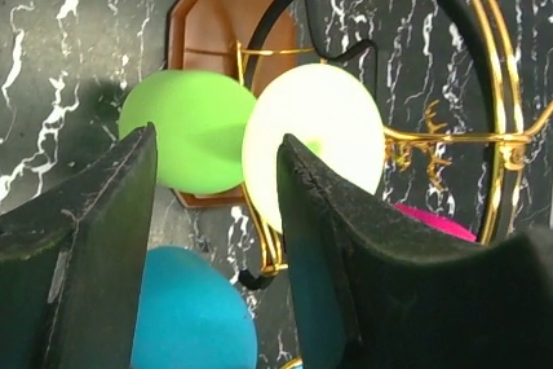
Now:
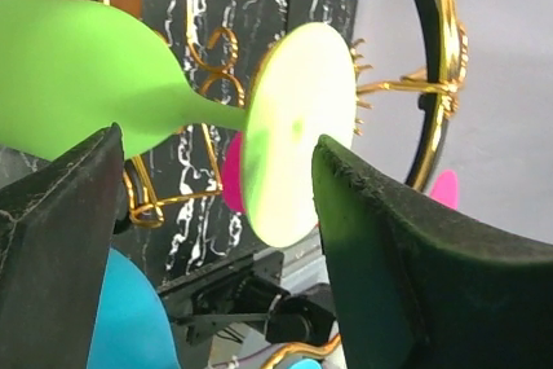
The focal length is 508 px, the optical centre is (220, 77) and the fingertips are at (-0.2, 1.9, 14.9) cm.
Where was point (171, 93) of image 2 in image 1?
[230, 131]
